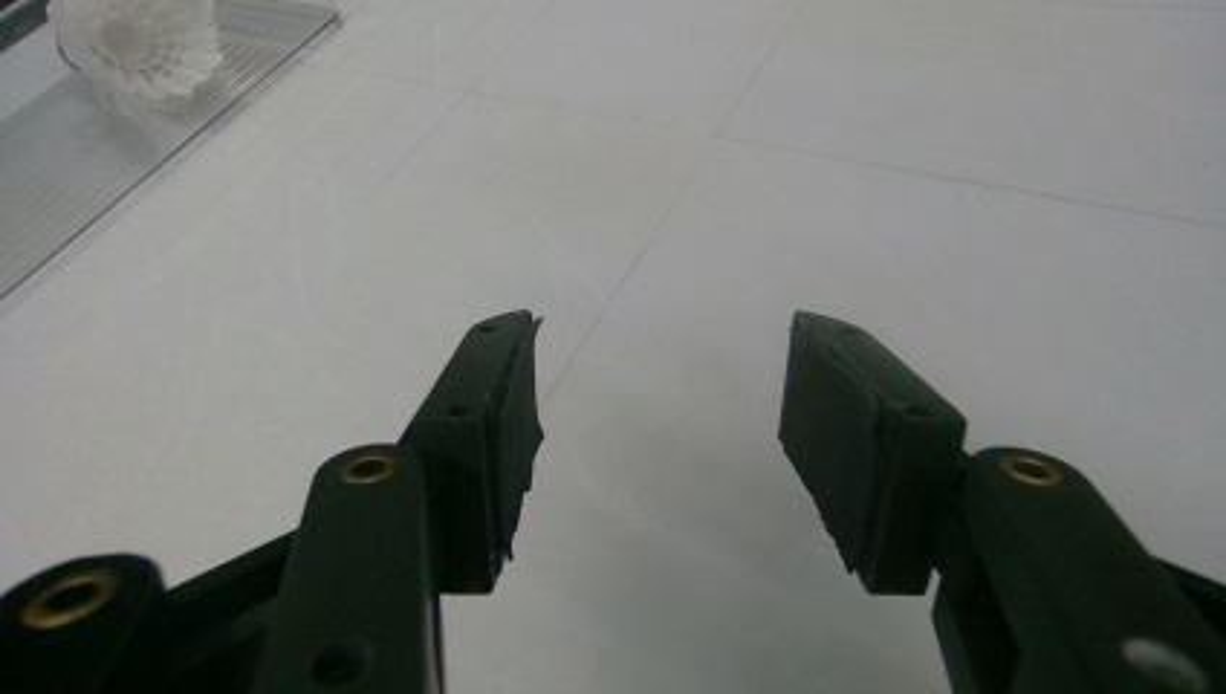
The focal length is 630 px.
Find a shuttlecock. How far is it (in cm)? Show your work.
Position in the image: (137, 44)
Opposite edges: (62, 56), (221, 56)
Span in the image = 221 - 62 = 159 px
Physical span ≈ 7.4 cm
Distance = focal length · physical span / span in the image = 630 · 7.4 / 159 = 29.3 cm
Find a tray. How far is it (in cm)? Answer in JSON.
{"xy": [85, 160], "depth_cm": 31.5}
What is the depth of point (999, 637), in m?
0.062
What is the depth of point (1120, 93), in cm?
20.2
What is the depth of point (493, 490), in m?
0.077
